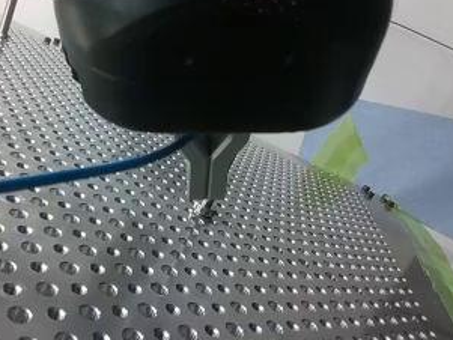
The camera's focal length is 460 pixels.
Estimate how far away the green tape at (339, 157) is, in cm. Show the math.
Physical span ≈ 6.9 cm
Edges: (327, 137), (364, 163)
Span in pixels = √((364 − 327)² + (163 − 137)²) = 45 px
Depth = focal length × physical span ÷ span in pixels = 460 × 6.9 ÷ 45 = 70.5 cm
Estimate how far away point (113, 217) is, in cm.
26.8
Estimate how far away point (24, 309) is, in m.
0.173
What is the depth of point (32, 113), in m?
0.376
